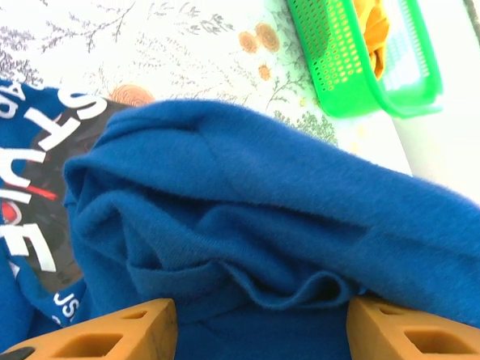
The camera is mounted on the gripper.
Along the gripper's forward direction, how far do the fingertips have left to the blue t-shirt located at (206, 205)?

roughly 0.011 m

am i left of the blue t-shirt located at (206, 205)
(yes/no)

no

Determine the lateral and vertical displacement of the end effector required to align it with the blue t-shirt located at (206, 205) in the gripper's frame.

0.016 m to the left, 0.030 m up

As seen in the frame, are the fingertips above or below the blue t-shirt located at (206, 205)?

below

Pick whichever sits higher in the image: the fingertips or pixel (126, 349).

the fingertips

